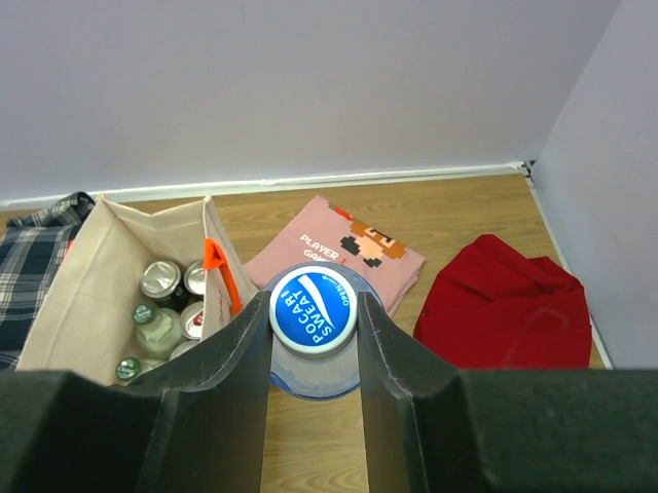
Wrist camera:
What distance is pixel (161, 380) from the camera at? ~7 cm
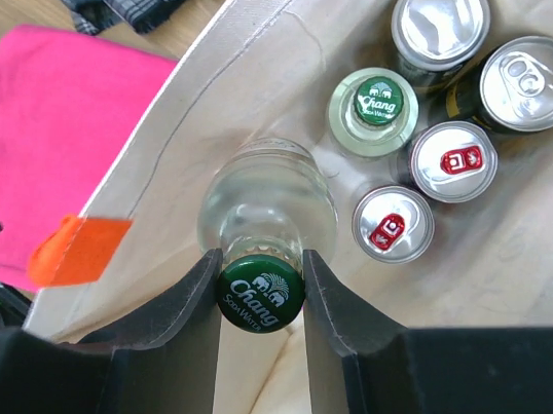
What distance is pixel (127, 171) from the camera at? ~17 cm
